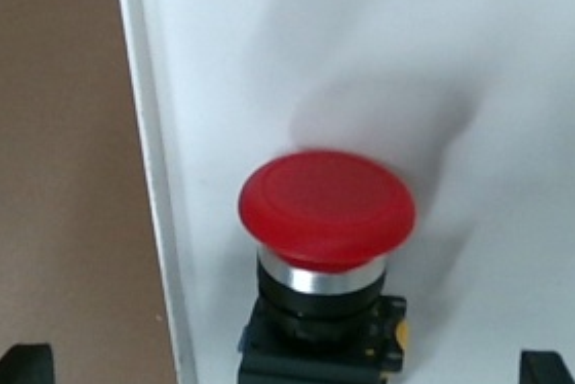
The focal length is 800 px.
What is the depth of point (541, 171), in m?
0.190
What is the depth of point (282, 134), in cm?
19.1
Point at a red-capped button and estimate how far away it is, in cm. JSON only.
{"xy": [329, 210], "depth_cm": 17.1}
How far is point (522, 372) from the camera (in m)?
0.140
